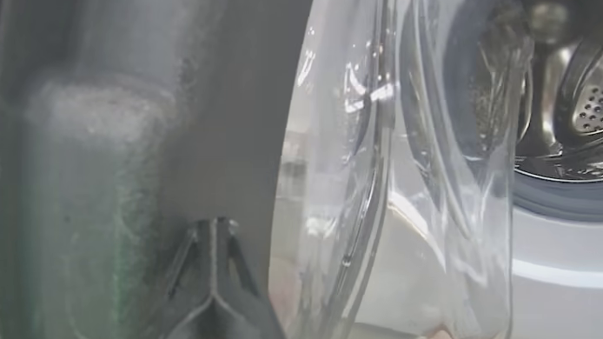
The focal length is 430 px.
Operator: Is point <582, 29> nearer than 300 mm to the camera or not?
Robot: no
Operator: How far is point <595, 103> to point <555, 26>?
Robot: 154 mm
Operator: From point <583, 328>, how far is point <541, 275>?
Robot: 92 mm
